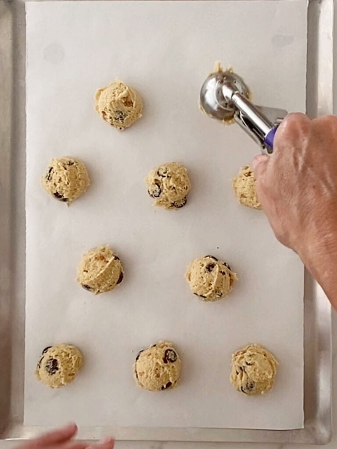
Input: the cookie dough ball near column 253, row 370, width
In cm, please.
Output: around 4 cm
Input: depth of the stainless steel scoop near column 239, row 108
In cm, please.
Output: around 76 cm
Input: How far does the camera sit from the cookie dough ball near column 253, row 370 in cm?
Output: around 79 cm
